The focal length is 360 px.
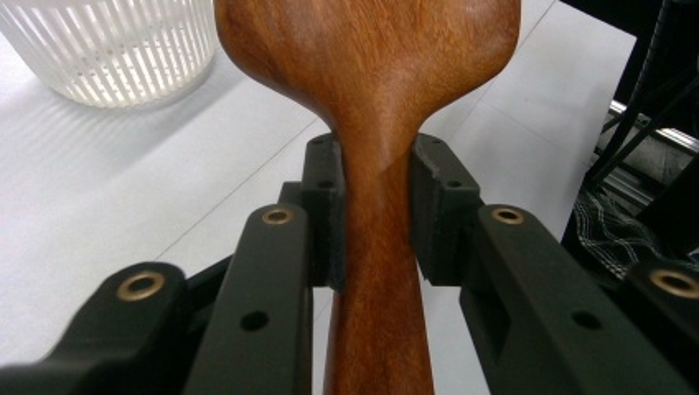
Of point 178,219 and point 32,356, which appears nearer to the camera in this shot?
point 32,356

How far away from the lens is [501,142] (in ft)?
1.00

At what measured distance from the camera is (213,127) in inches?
10.15

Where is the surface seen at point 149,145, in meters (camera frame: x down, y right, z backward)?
(-0.035, -0.135, -0.240)

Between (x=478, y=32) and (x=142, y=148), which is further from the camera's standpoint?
(x=142, y=148)

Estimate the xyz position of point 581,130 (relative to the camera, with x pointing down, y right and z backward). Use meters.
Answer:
(-0.063, 0.217, -0.333)

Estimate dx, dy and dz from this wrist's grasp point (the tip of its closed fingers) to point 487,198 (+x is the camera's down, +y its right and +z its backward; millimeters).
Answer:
(5, 99, -162)

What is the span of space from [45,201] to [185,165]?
79mm

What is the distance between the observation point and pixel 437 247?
0.08m

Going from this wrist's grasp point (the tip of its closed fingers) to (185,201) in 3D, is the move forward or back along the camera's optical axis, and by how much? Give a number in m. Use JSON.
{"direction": "forward", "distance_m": 0.117}

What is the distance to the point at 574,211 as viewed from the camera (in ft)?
1.10

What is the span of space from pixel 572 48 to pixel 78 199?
490mm

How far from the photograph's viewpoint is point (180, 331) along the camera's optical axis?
0.199 feet

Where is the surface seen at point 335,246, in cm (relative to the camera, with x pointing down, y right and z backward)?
(1.1, -0.3, -8.4)

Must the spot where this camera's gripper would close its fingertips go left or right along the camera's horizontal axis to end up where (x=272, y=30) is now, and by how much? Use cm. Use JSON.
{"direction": "left", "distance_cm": 2.2}

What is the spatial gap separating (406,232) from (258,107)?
0.698 feet

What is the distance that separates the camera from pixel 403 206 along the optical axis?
0.323 ft

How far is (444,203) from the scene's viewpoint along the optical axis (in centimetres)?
8.0

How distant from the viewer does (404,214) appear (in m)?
0.10

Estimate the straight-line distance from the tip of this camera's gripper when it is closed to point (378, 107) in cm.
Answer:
2.5

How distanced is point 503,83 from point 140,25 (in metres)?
0.31

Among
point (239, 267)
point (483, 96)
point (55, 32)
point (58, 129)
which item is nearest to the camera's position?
point (239, 267)

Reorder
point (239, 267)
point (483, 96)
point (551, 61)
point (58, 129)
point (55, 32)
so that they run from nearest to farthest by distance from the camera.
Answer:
point (239, 267)
point (55, 32)
point (58, 129)
point (483, 96)
point (551, 61)

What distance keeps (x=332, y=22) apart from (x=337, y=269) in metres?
0.06

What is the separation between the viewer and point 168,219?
0.713 ft

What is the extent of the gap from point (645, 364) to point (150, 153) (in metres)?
0.26

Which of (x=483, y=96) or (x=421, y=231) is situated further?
(x=483, y=96)
